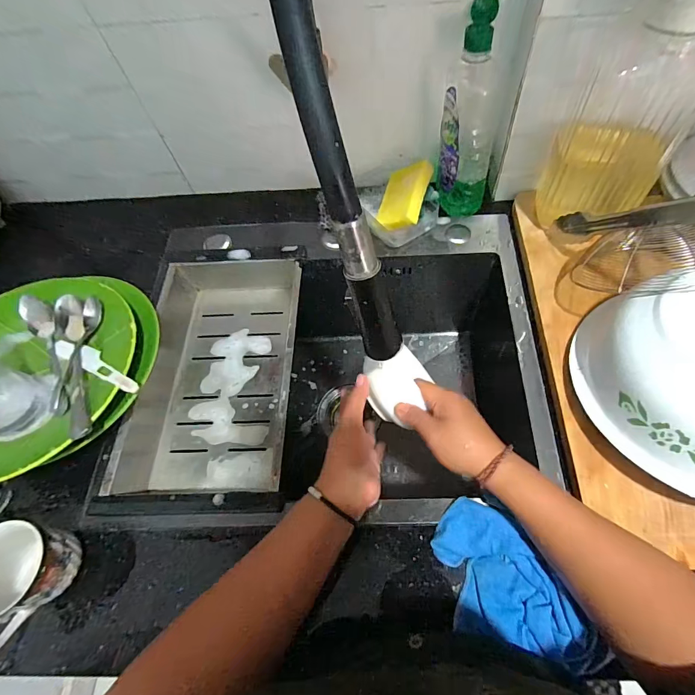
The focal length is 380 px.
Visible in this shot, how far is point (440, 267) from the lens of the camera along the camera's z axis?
57.3 cm

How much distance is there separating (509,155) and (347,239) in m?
0.455

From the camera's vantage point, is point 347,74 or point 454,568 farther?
point 347,74

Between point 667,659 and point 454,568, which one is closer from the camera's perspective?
point 667,659

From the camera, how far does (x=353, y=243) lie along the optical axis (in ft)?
0.862

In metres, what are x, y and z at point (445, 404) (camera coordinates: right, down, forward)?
(0.098, 0.057, 0.369)

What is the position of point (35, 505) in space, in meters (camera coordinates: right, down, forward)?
(-0.342, 0.177, 0.463)

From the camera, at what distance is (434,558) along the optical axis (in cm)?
37.4

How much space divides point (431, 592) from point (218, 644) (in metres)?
0.187

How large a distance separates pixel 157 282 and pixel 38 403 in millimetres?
212

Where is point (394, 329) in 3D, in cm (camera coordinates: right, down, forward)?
(4.4, -1.5, 33.6)

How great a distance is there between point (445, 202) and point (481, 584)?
0.490 m

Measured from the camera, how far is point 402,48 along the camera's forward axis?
466 mm

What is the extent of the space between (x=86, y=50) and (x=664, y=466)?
0.773 meters

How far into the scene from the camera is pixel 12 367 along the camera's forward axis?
1.577ft

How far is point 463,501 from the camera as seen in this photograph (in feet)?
1.251

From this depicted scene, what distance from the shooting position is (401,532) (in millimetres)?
391

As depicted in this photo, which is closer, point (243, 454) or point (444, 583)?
point (444, 583)

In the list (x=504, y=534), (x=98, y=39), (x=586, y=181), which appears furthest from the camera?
(x=586, y=181)

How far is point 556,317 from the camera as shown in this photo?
45.4cm

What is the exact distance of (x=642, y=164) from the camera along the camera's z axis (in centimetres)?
48.5

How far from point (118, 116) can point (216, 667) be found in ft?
2.126

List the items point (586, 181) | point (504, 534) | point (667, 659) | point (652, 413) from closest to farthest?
point (667, 659) < point (652, 413) < point (504, 534) < point (586, 181)
